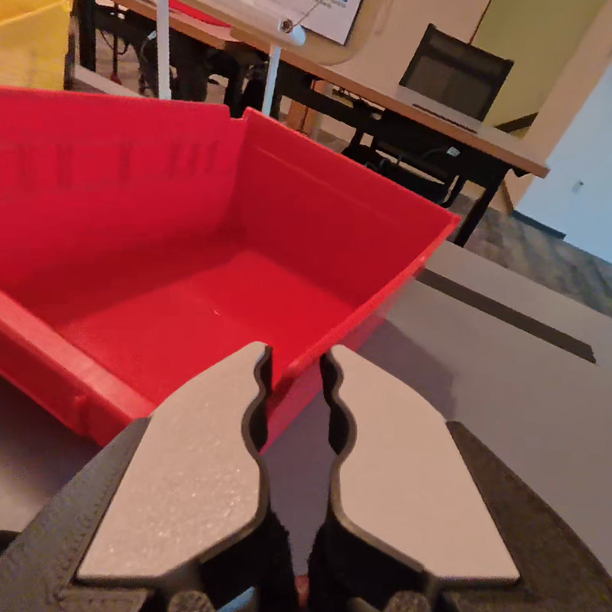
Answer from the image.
**Compute the depth of the grey table at (505, 417) in camera coordinates. Answer in centimeters. Return JSON.**
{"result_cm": 32.9}

**How much extra distance from the camera does the spot at (405, 146) have compared with the spot at (271, 456)? Answer in centimeters. Return JSON.**
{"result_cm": 152.7}

**closest to cam between the spot at (33, 413) and the spot at (454, 65)? Return JSON.**
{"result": "spot at (33, 413)"}

**Can you tell me which is farther away, the spot at (203, 440) or the spot at (7, 467)? Return JSON.**
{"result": "spot at (7, 467)"}

**Where along the depth axis is the spot at (119, 159), counting from the camera? Answer in centimeters. Return JSON.**
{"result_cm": 29.7}

**For the log: distance between the grey table at (505, 417) and the spot at (33, 413)? Answer in centimeters. Return JSON.**
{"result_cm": 32.2}

**dist the spot at (454, 65) to the spot at (203, 440)? Answer in centimeters. Return JSON.**
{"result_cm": 254.4}

